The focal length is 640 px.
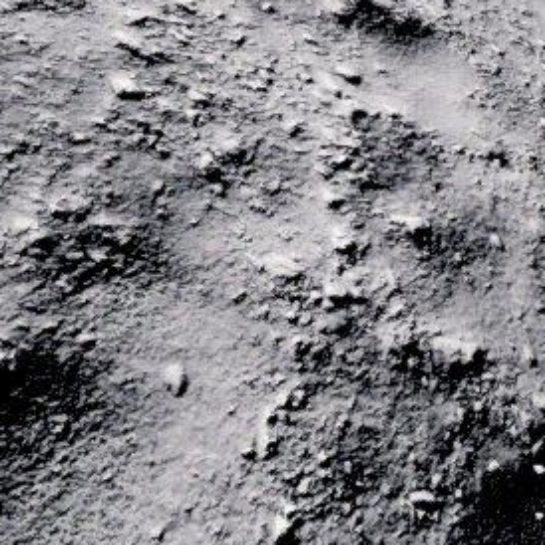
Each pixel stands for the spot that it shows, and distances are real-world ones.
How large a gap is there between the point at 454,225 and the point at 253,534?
126cm

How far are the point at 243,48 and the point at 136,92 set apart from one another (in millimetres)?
533

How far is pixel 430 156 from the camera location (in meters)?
2.27

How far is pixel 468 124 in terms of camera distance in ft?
8.46

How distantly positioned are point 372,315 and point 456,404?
31 centimetres

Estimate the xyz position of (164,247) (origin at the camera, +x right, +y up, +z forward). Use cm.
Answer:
(-25, 6, 145)

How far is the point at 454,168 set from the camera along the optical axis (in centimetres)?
231

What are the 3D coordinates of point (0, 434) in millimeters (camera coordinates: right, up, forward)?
(-461, -272, 1073)

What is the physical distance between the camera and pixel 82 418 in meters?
1.16

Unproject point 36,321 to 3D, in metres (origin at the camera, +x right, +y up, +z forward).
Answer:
(-0.45, -0.09, 1.21)

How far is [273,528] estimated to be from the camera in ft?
4.05

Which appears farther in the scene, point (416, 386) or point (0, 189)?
point (416, 386)

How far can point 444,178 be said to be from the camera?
223 cm

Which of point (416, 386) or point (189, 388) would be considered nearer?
point (189, 388)

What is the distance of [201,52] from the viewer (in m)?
1.92

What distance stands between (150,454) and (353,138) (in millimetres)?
1282

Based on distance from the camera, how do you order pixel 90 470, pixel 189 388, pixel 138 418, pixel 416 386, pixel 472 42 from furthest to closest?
pixel 472 42, pixel 416 386, pixel 189 388, pixel 138 418, pixel 90 470

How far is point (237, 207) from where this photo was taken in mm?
1632

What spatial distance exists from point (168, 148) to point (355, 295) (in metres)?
0.62

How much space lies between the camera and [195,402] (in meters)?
1.29

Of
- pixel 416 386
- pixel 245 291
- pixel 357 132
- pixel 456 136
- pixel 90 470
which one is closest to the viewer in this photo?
pixel 90 470

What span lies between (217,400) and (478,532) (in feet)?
2.22

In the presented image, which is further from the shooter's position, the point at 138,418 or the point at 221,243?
the point at 221,243
